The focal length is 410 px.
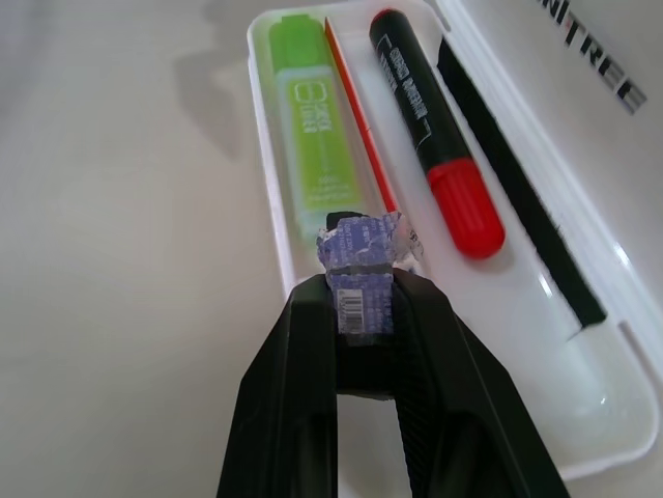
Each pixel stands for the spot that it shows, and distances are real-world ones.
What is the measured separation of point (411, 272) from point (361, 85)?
0.118 metres

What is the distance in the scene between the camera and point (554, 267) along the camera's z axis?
0.135 m

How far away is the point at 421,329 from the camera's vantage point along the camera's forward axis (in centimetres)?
6.9

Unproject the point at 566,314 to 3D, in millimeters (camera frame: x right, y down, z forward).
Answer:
(76, 21, 128)

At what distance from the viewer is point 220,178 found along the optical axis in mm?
166

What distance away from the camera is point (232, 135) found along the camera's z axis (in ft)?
0.584

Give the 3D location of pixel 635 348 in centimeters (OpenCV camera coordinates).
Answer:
(8.9, 2.9, 11.5)

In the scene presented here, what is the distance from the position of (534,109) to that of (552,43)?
2.5 cm

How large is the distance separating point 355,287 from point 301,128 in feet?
0.306

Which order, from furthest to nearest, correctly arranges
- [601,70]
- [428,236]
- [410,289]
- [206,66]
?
1. [206,66]
2. [428,236]
3. [601,70]
4. [410,289]

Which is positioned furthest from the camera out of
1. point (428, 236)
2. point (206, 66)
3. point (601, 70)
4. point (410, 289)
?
point (206, 66)

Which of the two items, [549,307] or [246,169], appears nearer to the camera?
[549,307]

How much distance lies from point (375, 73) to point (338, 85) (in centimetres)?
2.9

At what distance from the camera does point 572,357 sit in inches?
4.79

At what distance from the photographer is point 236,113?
184 millimetres

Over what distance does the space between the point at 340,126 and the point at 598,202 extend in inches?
3.68

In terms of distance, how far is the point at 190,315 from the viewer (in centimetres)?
13.7

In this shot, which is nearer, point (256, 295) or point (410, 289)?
point (410, 289)

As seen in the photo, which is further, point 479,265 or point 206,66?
point 206,66

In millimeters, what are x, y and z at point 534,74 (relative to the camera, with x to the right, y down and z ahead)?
(76, -64, 147)

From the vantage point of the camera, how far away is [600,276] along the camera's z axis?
0.130m

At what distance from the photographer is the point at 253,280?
143 millimetres

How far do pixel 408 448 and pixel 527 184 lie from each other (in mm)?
112
